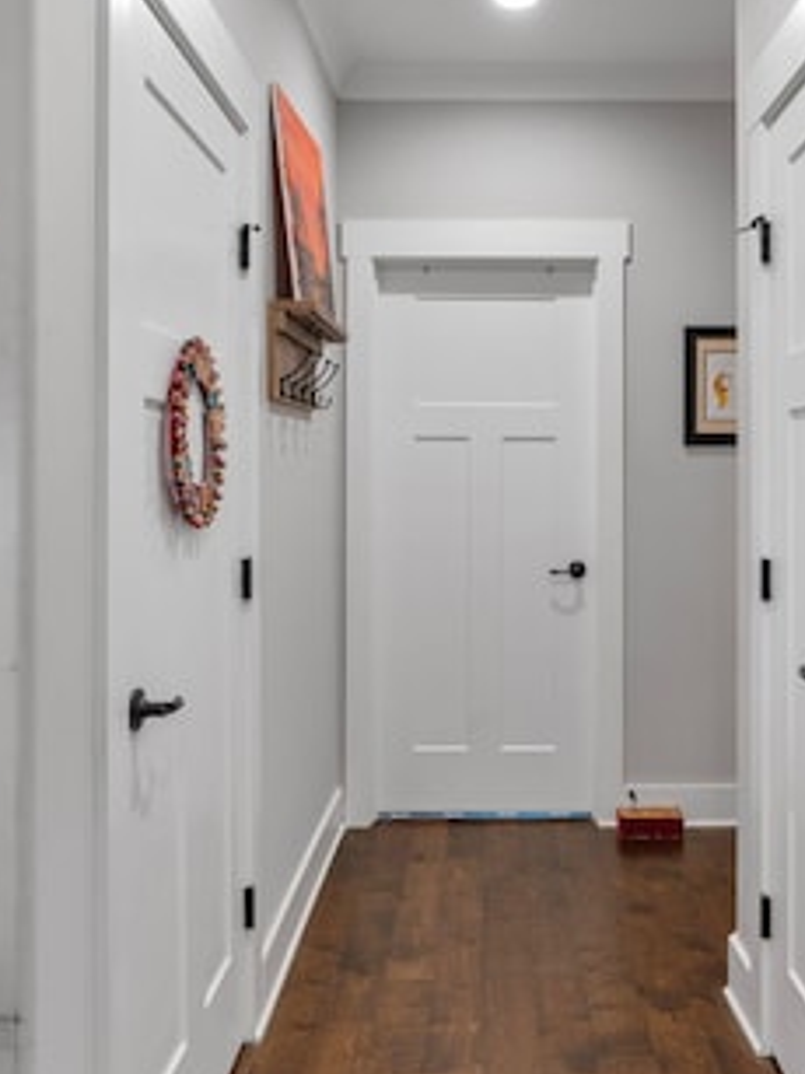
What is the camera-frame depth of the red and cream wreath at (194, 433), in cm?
220.5
